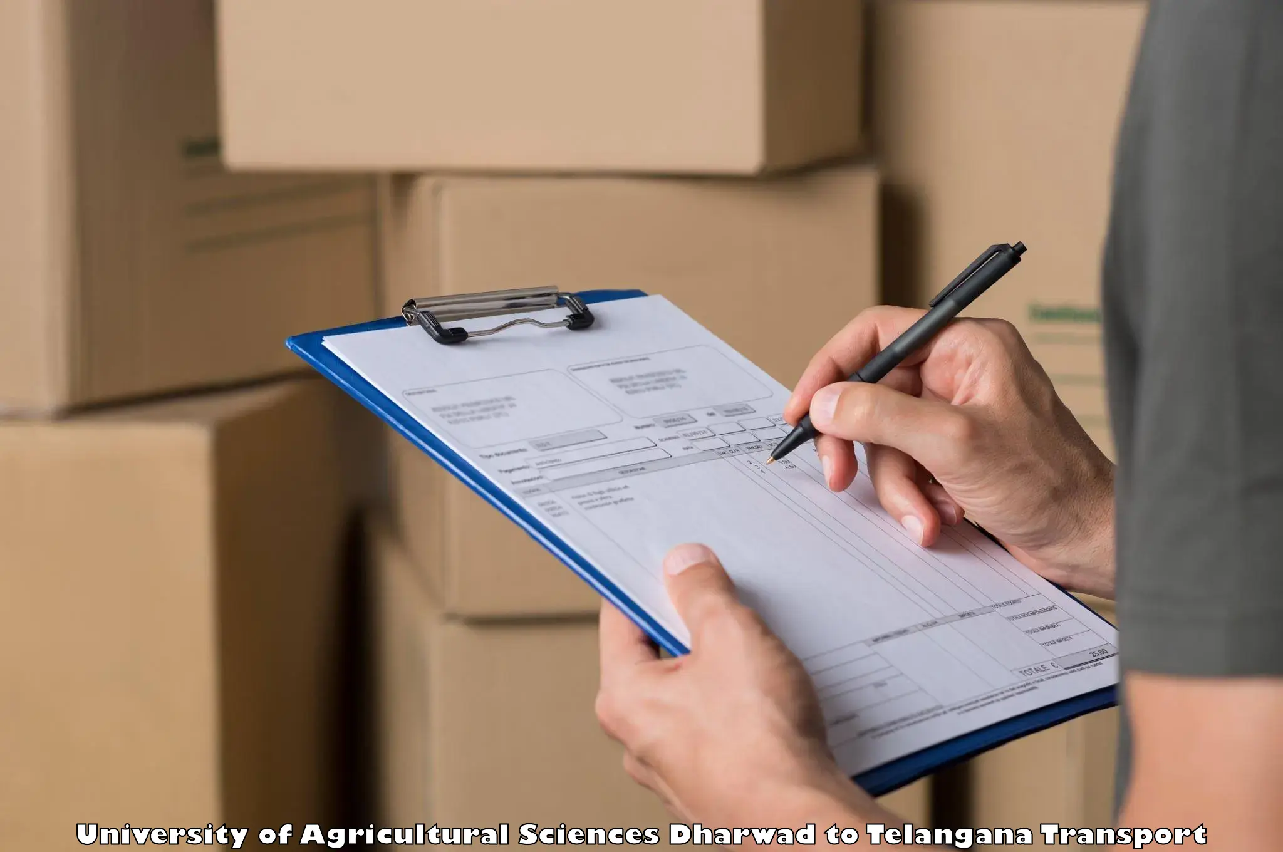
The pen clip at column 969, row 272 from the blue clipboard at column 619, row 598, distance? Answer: about 0.212 m
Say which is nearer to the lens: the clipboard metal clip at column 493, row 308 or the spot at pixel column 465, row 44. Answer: the clipboard metal clip at column 493, row 308
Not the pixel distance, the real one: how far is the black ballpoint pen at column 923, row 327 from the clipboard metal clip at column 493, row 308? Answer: about 0.171 m
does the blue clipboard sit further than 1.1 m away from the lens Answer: no
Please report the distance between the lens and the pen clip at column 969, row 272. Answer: about 0.793 m
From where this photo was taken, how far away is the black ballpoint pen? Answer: about 0.797 m
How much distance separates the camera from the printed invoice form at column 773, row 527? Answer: about 0.738 m
